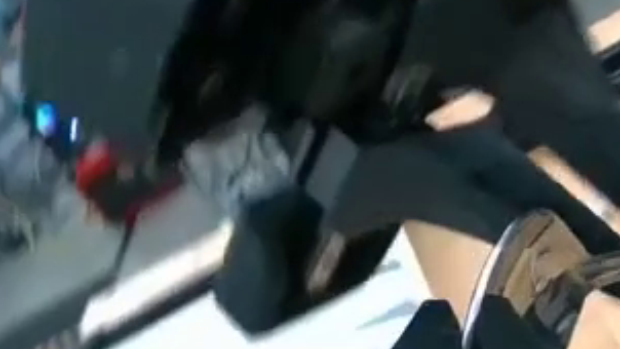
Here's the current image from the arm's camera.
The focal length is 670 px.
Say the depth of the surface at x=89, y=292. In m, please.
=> ~3.222 m.
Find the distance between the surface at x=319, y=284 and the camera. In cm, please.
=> ~20.9 cm.
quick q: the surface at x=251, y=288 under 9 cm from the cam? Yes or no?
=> No.
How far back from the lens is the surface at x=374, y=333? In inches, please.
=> ~19.2 in.
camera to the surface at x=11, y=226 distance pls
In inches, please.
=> ~170.7 in.
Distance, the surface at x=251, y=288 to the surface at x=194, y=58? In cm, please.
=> ~7.8 cm.
